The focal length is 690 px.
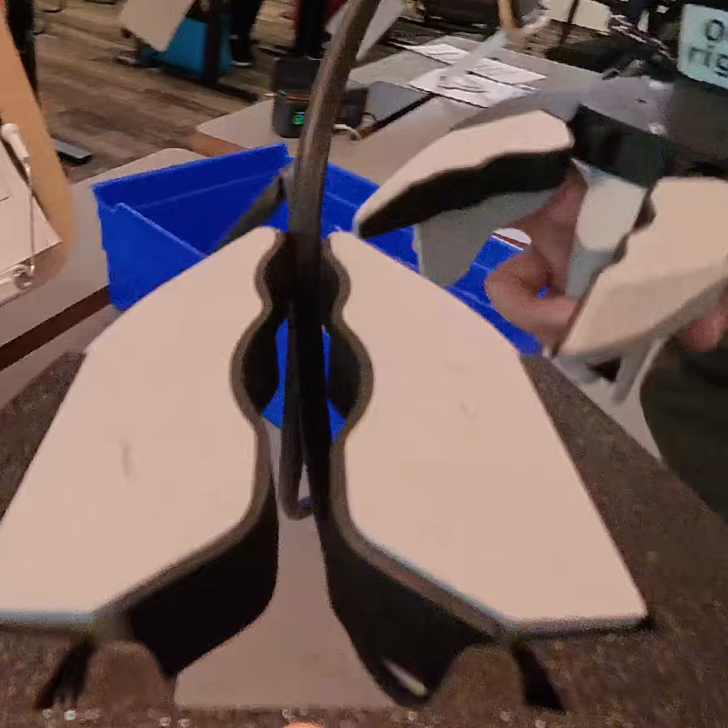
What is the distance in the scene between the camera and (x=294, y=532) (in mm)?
403

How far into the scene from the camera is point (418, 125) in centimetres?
106.9

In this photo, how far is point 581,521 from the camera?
76 mm

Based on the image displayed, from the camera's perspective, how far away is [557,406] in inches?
3.51

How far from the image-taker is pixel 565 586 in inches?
2.75

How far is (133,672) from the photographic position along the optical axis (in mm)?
59
